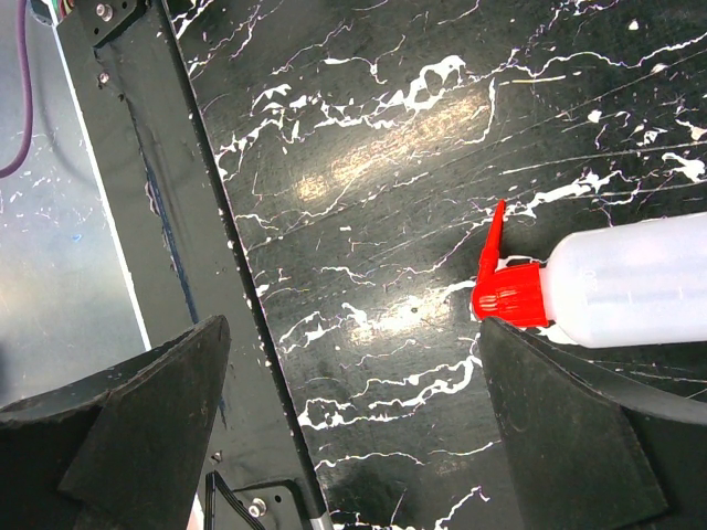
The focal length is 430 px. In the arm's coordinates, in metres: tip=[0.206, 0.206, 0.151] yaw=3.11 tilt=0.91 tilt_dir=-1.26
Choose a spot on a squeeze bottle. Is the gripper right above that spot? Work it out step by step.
Squeeze bottle: at (620, 286)
Where the gripper would land: (442, 292)
Error right in the image ≈ 0.094 m
Error up in the image ≈ 0.009 m
Image right, in the arm's axes = (cos(yaw), sin(yaw)) = (cos(3.11), sin(3.11)) = (-1.000, 0.032)
Image up, in the arm's axes = (-sin(yaw), cos(yaw)) = (-0.032, -1.000)
Move = error right * image right + error up * image up = 0.094 * (-1.000, 0.032) + 0.009 * (-0.032, -1.000) = (-0.094, -0.006) m
New position = tip + move = (0.206, 0.206) + (-0.094, -0.006) = (0.112, 0.200) m
Length of the move = sqrt((-0.094)^2 + (-0.006)^2) = 0.094 m
Lined up (within 0.02 m)? 0.094 >= 0.02, so no
